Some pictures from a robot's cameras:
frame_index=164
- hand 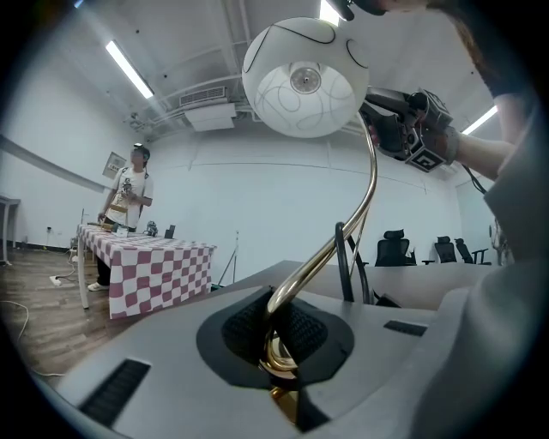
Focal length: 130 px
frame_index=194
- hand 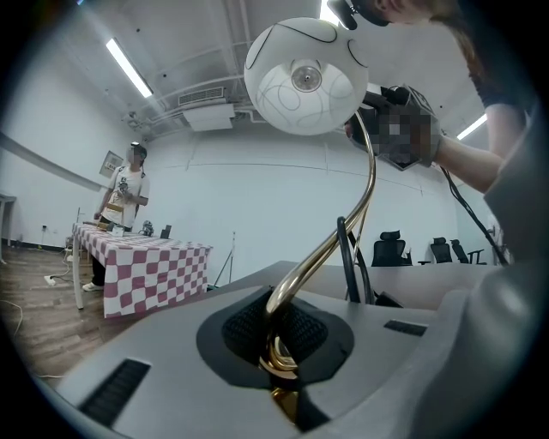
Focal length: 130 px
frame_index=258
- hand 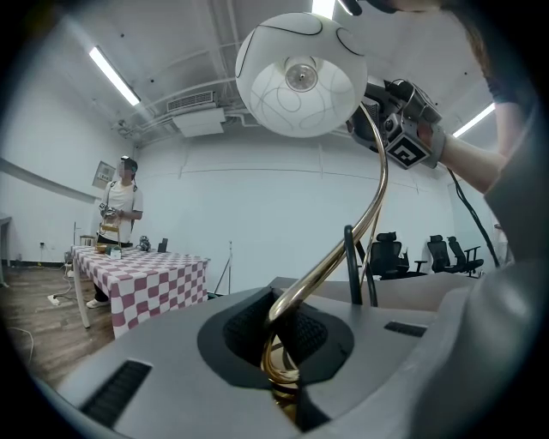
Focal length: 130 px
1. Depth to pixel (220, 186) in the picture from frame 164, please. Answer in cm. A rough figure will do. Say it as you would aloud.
two hundred centimetres
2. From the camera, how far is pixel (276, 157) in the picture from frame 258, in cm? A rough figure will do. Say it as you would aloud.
two hundred two centimetres
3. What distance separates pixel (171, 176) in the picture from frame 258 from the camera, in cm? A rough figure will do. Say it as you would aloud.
two hundred one centimetres
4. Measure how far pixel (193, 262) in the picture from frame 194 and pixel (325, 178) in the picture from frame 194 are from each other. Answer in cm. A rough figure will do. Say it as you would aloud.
two hundred seven centimetres
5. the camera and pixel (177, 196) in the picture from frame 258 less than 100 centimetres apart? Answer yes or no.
no
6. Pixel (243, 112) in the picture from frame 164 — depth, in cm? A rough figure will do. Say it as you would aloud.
one hundred seventy-eight centimetres
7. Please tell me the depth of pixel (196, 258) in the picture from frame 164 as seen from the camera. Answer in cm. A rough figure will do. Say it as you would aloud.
ninety-one centimetres
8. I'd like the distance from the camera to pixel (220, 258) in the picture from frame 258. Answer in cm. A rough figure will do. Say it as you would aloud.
one hundred eighty-one centimetres
